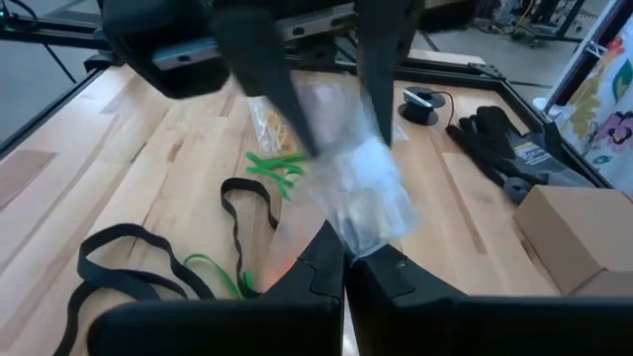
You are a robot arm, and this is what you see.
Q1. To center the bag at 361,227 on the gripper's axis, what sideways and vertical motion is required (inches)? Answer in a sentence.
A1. In the wrist camera view, aligning the jaws with the bag at 361,227 takes a move of 0.1 inches to the right and 0.4 inches up.

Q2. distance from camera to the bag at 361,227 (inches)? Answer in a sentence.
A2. The bag at 361,227 is at a depth of 3.6 inches.

